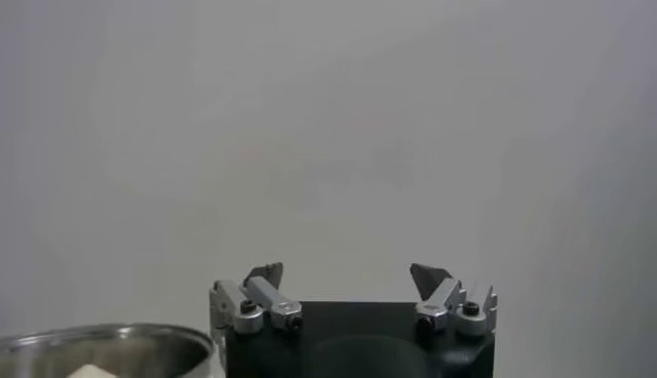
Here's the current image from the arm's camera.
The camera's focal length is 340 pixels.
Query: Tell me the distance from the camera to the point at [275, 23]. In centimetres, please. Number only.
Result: 61.2
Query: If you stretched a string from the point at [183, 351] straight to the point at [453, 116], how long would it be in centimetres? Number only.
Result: 53.0
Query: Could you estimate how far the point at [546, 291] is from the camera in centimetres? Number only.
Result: 53.4
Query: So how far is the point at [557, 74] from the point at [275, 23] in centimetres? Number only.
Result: 48.8
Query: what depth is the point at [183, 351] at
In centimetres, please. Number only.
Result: 42.6
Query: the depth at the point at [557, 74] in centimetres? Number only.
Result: 55.1
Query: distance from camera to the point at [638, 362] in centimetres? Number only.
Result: 50.9
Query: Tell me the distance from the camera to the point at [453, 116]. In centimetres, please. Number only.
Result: 57.1
